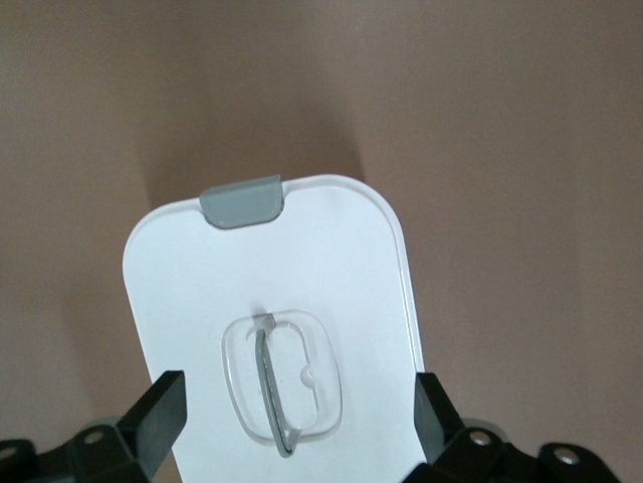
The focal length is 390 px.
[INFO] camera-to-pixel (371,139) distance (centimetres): 44
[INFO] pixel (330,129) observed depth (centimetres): 44
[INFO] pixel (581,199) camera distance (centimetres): 44
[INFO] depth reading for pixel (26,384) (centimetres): 52
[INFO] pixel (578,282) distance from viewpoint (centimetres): 45
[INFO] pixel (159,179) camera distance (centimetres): 46
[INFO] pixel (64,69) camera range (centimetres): 44
